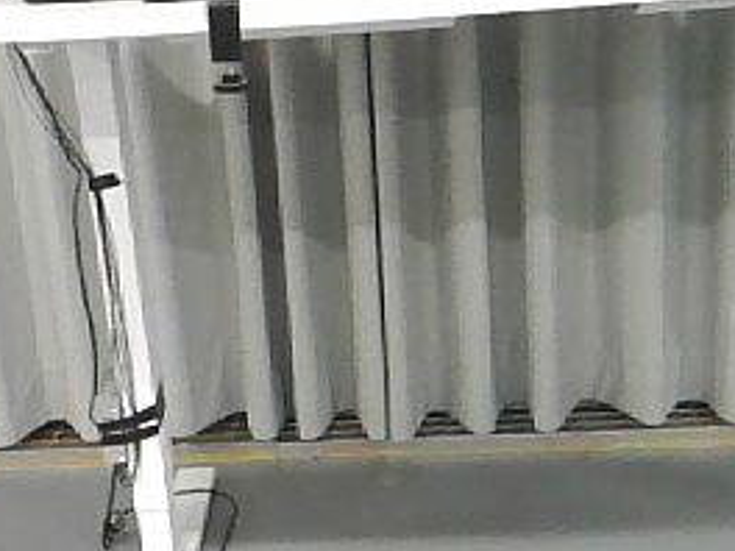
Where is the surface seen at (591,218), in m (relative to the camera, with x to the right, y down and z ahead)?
(0.347, -0.088, 2.141)

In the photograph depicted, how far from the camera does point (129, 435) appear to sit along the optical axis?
5.603 feet

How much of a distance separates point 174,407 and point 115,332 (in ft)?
1.888

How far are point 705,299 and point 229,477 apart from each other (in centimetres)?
80.7

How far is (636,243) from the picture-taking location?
212.2cm

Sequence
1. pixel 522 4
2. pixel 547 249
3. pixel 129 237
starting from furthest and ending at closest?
1. pixel 547 249
2. pixel 129 237
3. pixel 522 4

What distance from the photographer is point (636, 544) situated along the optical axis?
1.918 meters

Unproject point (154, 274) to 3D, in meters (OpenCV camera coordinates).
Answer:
(-0.334, -0.003, 2.149)

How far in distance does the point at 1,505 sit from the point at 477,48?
1.002m

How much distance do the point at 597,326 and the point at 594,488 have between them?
0.906ft

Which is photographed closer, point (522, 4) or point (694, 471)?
point (522, 4)

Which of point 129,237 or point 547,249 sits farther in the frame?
point 547,249

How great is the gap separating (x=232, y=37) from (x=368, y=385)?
96.9 centimetres

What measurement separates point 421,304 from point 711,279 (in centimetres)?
45.5

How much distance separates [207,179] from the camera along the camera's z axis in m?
2.118

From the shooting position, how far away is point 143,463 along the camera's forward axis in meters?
1.731

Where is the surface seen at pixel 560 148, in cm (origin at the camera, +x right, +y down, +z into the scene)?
(28.9, -18.8, 206.7)

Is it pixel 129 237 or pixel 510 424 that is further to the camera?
pixel 510 424

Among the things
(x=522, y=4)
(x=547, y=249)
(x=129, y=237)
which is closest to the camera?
(x=522, y=4)

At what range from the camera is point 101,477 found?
2.160 metres

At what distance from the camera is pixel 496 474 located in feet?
7.003

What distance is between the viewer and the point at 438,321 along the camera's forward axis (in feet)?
7.163

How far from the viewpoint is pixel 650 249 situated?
211.7cm
